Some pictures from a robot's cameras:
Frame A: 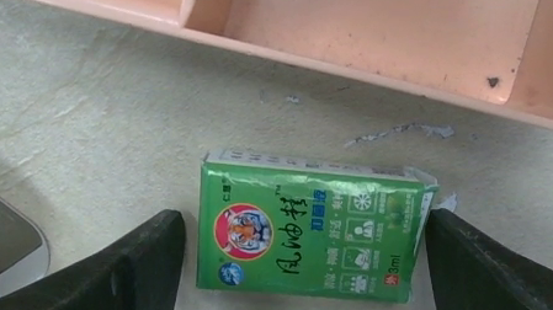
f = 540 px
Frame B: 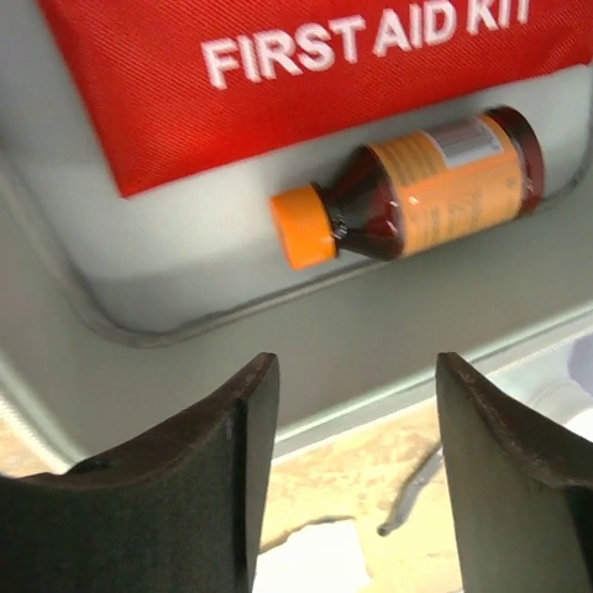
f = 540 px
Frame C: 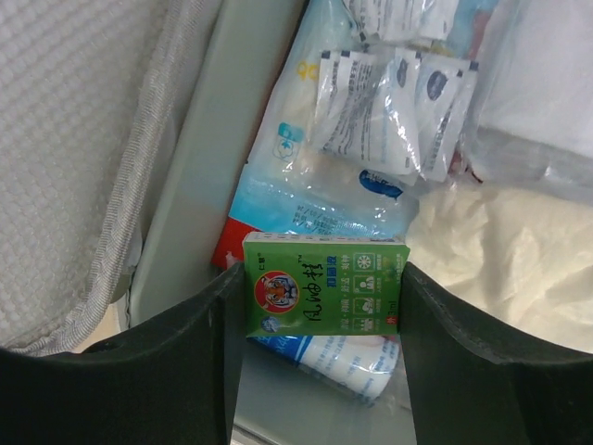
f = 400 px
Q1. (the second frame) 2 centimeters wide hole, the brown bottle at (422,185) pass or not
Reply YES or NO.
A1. NO

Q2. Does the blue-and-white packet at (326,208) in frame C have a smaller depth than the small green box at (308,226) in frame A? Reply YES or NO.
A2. NO

